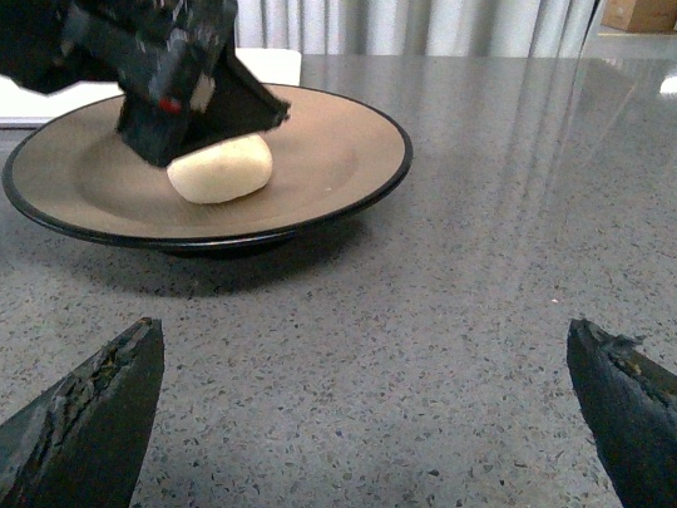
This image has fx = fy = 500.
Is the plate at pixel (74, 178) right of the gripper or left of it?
left
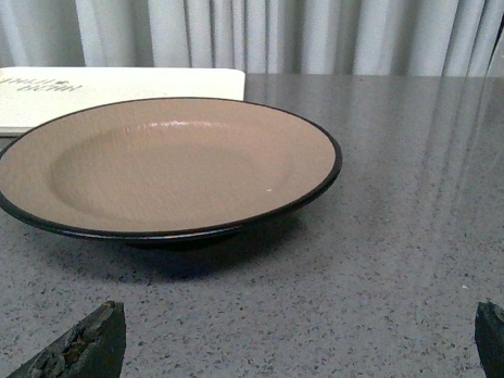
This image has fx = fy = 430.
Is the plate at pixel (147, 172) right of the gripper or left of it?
left
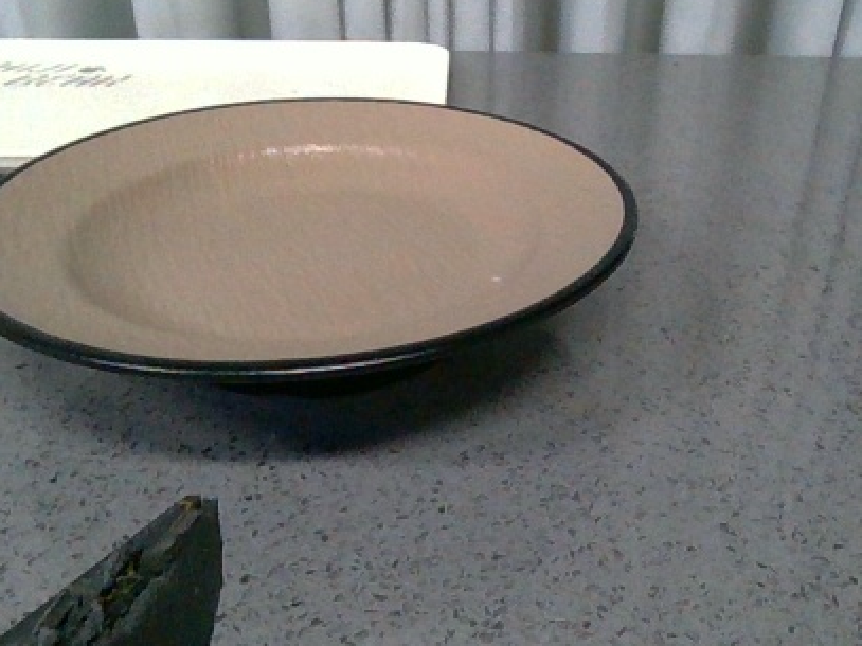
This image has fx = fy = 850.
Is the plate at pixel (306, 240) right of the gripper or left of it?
left
